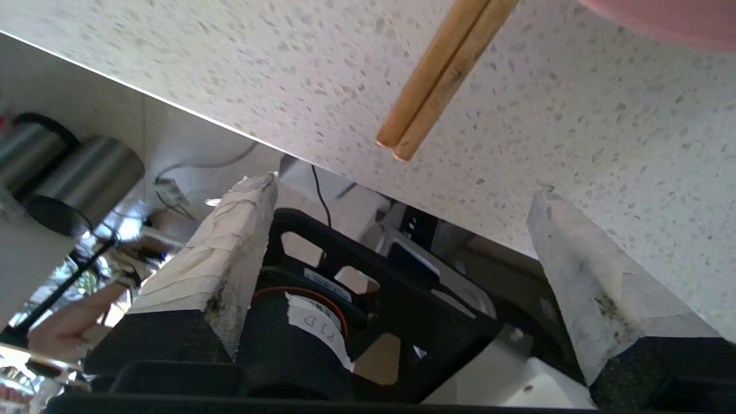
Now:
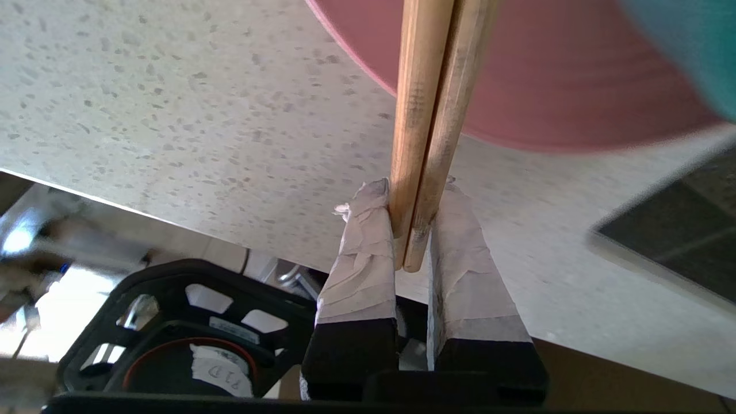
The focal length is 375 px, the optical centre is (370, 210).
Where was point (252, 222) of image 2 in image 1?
[359, 146]
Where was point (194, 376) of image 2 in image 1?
[290, 322]
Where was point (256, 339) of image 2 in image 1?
[349, 297]
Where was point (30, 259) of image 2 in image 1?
[137, 246]
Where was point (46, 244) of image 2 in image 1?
[150, 233]
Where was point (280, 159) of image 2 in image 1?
[400, 57]
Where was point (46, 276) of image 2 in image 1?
[149, 261]
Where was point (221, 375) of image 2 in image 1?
[316, 325]
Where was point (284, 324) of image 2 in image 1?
[376, 286]
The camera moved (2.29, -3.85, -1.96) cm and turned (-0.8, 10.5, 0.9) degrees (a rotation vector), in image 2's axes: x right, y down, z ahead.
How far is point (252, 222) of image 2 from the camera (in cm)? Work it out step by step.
In image 1: (359, 146)
Lens distortion: small
With the camera's turn undone = (359, 146) rotated by (0.8, -10.5, -0.9) degrees = (288, 140)
Shift in y = 140 - 222 = -82 px
Pixels from centre = 140 - 210 = -70 px
Depth = (focal length * move down - pixels from centre * move ahead) / shift = (375 * (-3.85) - (-70) * (-1.96)) / (-82) = (-1443.75 - 137.2) / (-82) = -1580.95 / (-82) = 19.3 cm
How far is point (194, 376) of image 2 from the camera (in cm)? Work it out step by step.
In image 1: (290, 322)
Lens distortion: small
With the camera's turn undone = (290, 322) rotated by (0.8, -10.5, -0.9) degrees = (217, 325)
Shift in y = 325 - 376 = -51 px
Pixels from centre = 325 - 210 = 115 px
Depth = (focal length * move down - pixels from centre * move ahead) / shift = (375 * (-3.85) - 115 * (-1.96)) / (-51) = (-1443.75 - (-225.4)) / (-51) = -1218.35 / (-51) = 23.9 cm
